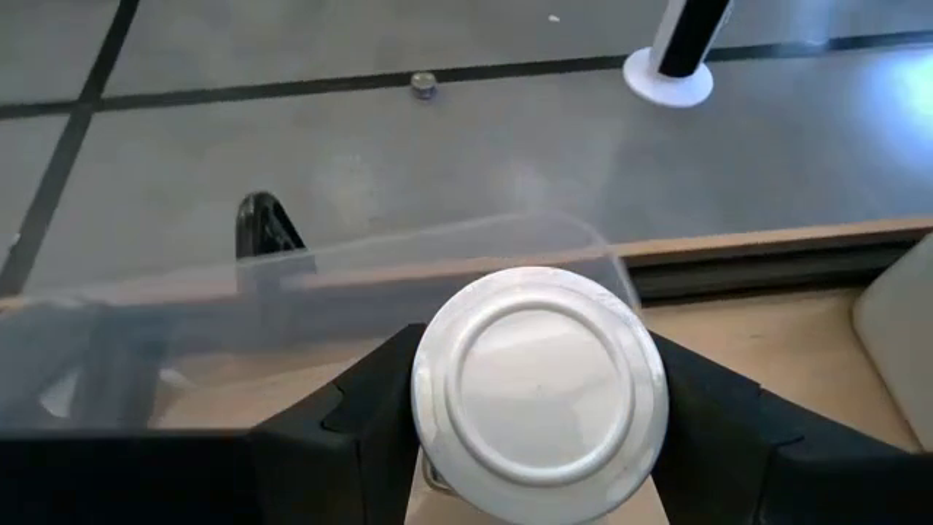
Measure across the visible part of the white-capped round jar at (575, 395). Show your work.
Real span ~ 4.3 cm
Opposite edges: (413, 395), (666, 395)
Span in the image = 666 - 413 = 253 px
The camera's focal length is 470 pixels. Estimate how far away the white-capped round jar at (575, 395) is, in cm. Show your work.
Distance = focal length * real span / span in the image = 470 * 4.3 / 253 = 8.0 cm
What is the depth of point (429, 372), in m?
0.08
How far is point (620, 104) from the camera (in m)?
1.53
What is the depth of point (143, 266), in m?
1.21
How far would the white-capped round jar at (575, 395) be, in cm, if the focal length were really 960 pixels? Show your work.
Distance = focal length * real span / span in the image = 960 * 4.3 / 253 = 16.3 cm
